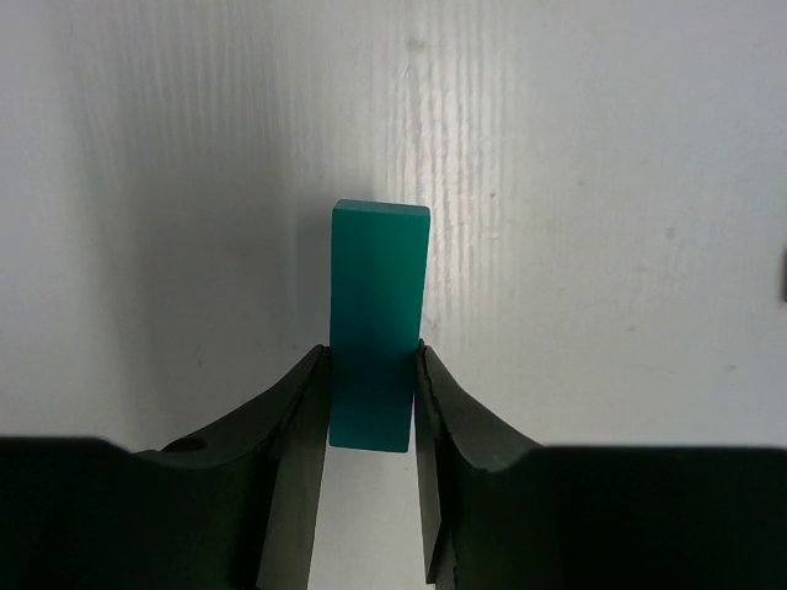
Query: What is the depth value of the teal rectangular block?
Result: 13.4cm
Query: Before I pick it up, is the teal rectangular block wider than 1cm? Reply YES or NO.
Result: YES
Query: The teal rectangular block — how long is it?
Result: 7.4cm
